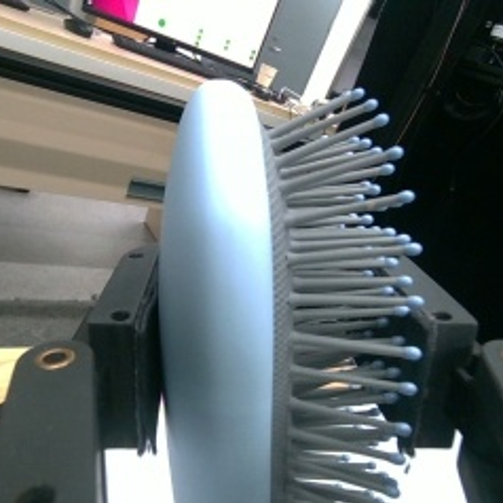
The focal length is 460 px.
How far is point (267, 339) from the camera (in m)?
0.068
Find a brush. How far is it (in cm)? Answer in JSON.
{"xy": [284, 301], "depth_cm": 7.7}
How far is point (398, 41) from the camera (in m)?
1.155
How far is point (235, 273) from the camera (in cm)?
6.8
